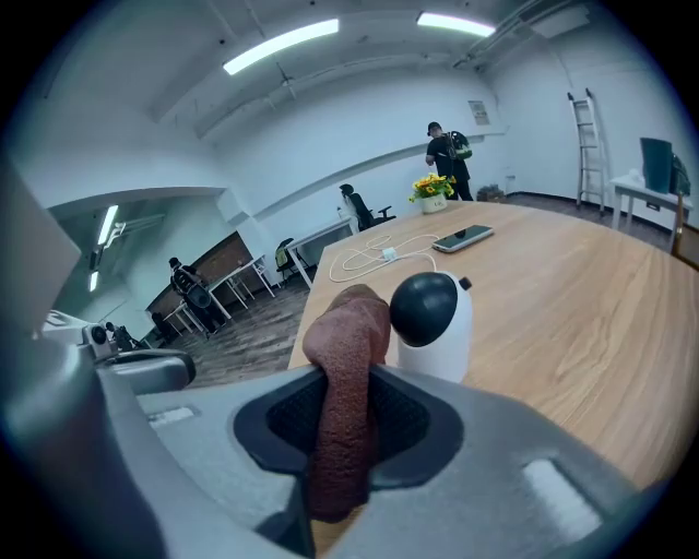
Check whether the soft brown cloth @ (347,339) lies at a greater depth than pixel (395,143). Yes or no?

no

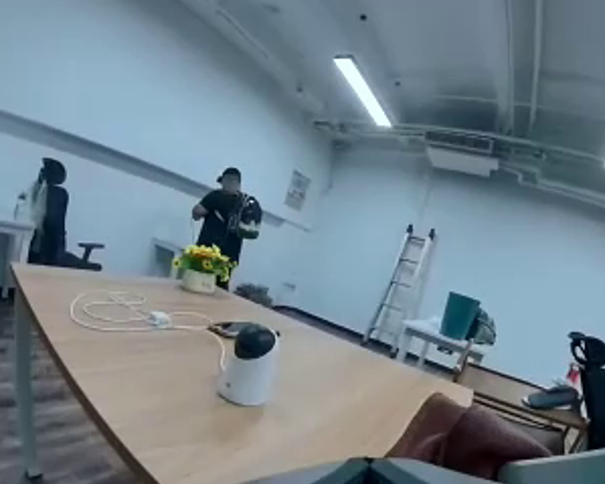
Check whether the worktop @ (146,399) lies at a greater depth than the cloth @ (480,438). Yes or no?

yes

